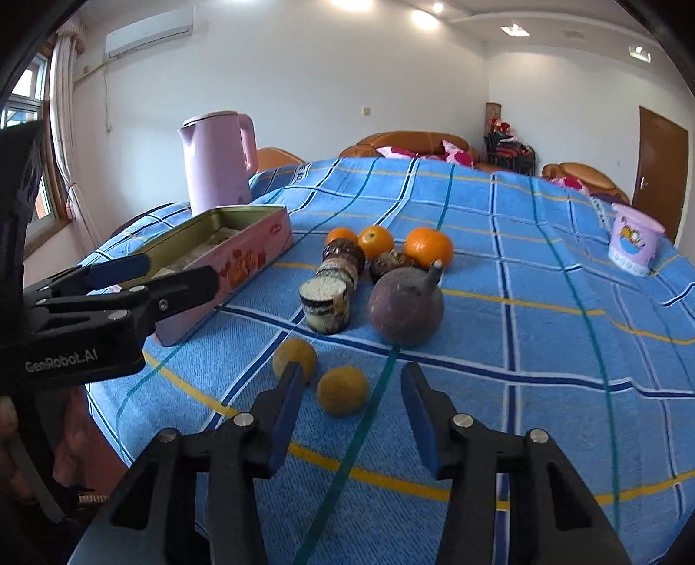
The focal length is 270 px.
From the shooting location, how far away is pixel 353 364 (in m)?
0.16

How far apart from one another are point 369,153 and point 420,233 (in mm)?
2402

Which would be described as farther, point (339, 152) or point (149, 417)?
point (339, 152)

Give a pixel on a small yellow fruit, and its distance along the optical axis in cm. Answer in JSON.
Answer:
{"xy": [342, 388], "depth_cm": 12.6}

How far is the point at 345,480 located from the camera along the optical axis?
0.328 ft

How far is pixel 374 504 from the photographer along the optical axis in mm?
90

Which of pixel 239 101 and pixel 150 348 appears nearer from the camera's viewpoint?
pixel 150 348

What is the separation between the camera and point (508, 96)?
2.68 metres

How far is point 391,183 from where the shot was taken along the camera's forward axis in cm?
44.5

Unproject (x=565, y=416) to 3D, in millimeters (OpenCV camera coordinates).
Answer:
(124, 67, 105)

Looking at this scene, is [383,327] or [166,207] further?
[166,207]

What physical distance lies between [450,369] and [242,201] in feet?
1.65

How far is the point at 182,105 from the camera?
1411 millimetres

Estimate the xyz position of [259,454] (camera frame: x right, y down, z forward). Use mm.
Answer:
(-26, 44, 63)

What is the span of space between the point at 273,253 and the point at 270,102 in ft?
7.78

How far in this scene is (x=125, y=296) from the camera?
0.07 m

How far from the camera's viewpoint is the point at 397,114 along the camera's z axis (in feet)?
8.19

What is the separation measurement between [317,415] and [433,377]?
0.07 meters
